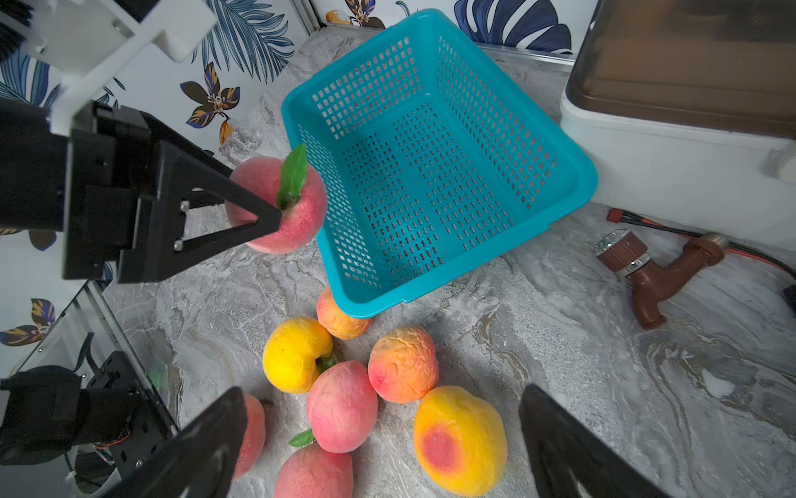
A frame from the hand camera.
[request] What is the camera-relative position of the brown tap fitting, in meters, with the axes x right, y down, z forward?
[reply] (0.231, 0.006, 0.273)
